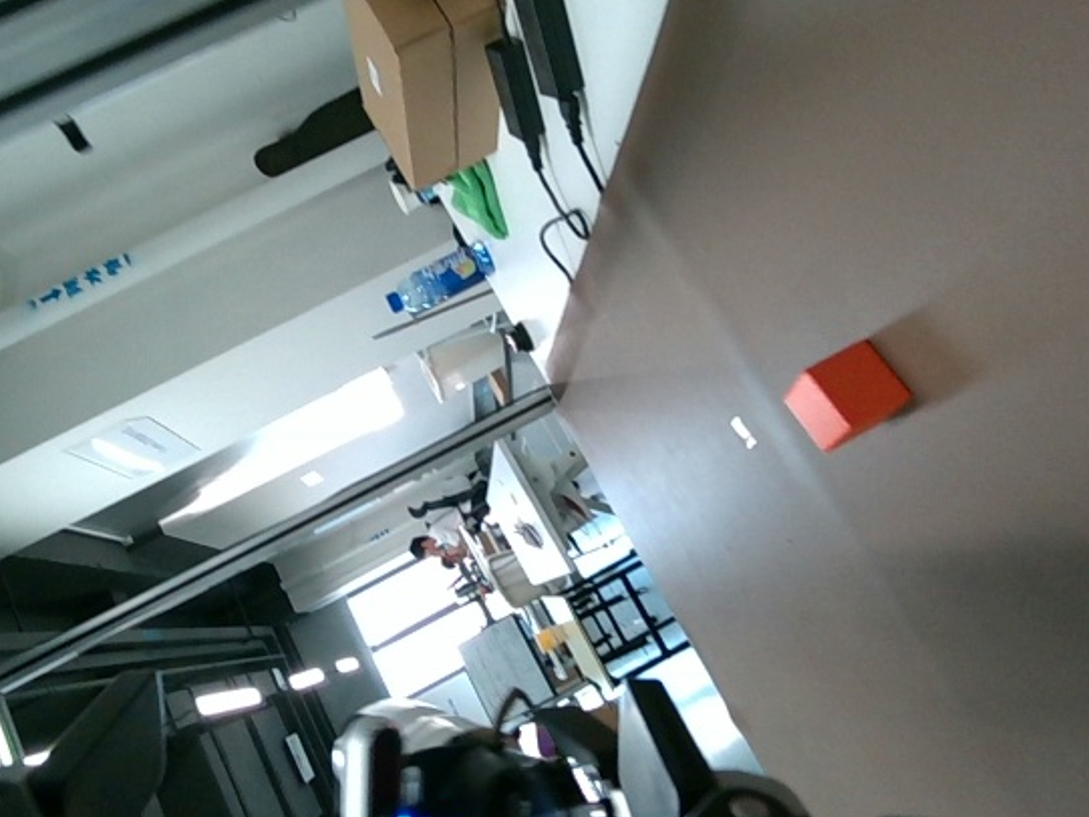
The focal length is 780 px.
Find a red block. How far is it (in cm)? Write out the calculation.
Location: (850, 393)
Opposite edges: (802, 426), (886, 366)
Size in pixels = sqrt((886 - 802)^2 + (426 - 366)^2) = 103 px
Actual size ≈ 6.5 cm
Depth = focal length * actual size / size in pixels = 780 * 6.5 / 103 = 49.2 cm
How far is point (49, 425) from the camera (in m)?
2.47
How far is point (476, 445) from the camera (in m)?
1.39
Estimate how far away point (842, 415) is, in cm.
49.8
